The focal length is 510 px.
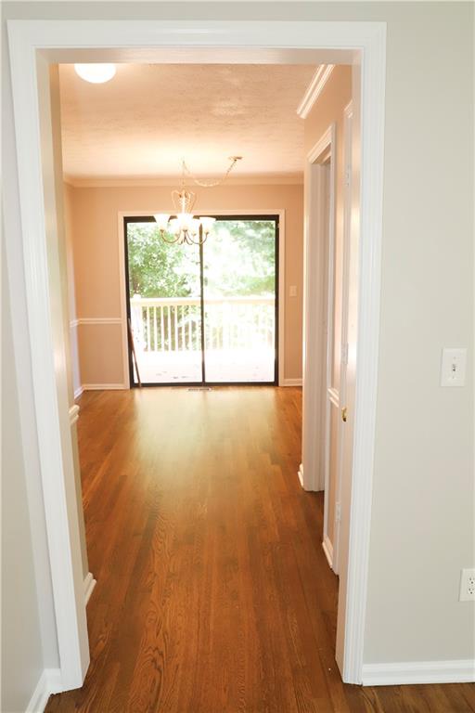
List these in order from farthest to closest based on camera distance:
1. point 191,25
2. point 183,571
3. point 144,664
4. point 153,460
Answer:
point 153,460, point 183,571, point 144,664, point 191,25

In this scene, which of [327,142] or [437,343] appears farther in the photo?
[327,142]

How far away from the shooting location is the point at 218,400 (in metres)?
5.88

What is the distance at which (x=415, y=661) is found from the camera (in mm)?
1903

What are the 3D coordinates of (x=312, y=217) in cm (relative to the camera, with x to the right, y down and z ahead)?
(47, -88, 324)

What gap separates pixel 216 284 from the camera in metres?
6.47

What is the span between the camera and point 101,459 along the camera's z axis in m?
4.13

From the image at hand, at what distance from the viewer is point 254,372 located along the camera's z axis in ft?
22.3

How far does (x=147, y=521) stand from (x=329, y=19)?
2664mm

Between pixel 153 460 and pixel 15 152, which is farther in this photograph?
pixel 153 460

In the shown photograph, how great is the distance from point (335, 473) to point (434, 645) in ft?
2.99

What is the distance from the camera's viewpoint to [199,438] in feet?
15.1

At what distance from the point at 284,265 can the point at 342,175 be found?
388 cm

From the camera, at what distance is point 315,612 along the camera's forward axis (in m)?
2.28

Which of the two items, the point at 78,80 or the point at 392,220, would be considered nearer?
the point at 392,220

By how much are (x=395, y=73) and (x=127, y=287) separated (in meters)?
5.13

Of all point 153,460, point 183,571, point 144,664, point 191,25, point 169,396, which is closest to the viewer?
point 191,25

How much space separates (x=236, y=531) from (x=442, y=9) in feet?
8.46

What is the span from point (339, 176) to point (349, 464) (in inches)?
54.5

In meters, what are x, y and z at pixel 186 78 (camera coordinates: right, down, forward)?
(-0.27, -1.49, 2.76)

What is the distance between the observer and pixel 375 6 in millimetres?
1536

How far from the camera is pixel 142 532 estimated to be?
2967mm

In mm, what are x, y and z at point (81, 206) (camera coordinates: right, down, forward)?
(-1869, -1791, 6137)
